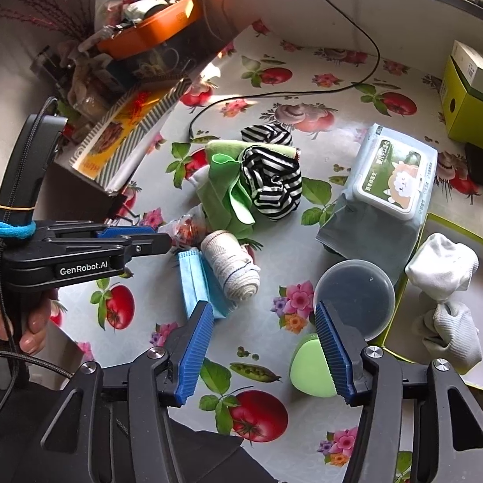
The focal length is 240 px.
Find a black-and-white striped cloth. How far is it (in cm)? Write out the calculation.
Position in the image: (272, 175)
Endpoints: (263, 146), (287, 214)
Size in the image = √((287 − 263)² + (214 − 146)²) = 72 px
Real size ≈ 8.2 cm
Depth = focal length × real size / size in the image = 240 × 8.2 / 72 = 27.3 cm
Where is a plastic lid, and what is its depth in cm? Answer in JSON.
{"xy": [361, 292], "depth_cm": 18.5}
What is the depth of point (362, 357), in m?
0.076
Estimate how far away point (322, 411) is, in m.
0.202
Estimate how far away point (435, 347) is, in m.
0.159
